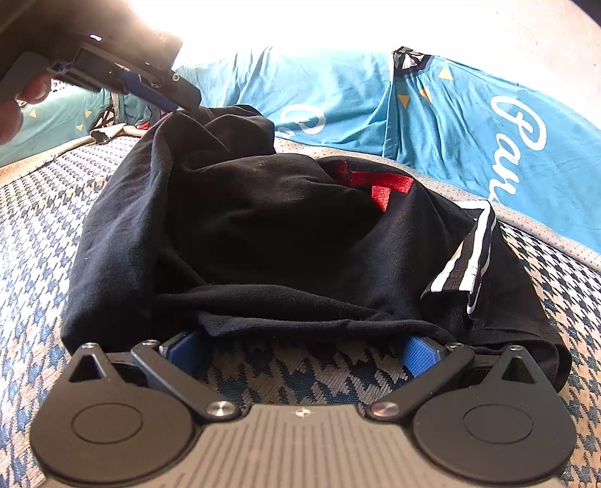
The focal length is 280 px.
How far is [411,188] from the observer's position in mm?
161

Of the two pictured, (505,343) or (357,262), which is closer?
(505,343)

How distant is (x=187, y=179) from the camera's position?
153 mm

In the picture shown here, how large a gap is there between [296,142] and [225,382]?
12.89 inches

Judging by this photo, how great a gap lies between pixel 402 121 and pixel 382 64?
0.090 metres

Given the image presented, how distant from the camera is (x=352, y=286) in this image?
0.513 ft

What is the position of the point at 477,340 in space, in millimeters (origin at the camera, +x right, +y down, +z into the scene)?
(88, 40, 117)

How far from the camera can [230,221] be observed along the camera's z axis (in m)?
0.161

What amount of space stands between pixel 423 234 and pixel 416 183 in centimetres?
3.3

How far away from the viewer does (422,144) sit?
11.72 inches

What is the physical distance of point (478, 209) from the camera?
0.594ft

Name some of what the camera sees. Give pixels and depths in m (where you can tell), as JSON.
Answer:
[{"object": "houndstooth bed cover", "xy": [41, 225]}, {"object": "black garment", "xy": [263, 232], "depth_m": 0.164}, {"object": "blue printed bedding", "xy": [470, 123], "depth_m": 0.263}]

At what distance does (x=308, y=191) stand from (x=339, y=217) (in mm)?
25

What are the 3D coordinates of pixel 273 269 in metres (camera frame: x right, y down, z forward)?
(-0.017, 0.005, 0.162)

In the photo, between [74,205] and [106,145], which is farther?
[106,145]

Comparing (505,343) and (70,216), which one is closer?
(505,343)

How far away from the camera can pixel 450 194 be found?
270 mm

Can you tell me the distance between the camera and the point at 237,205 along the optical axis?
6.59 inches
